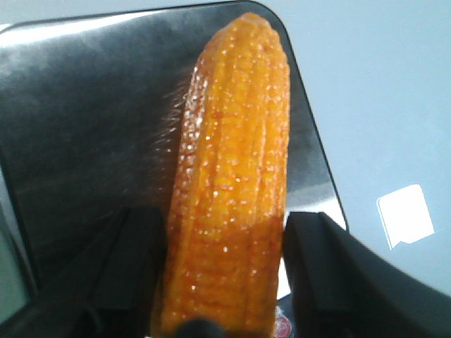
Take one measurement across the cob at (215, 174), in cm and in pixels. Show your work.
Physical span ≈ 3.7 cm
Edges: (177, 171), (286, 181)
Apparent span = √((286 − 177)² + (181 − 171)²) = 109 px
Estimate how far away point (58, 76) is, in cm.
13.3
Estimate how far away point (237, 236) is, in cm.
10.2
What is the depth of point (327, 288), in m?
0.080
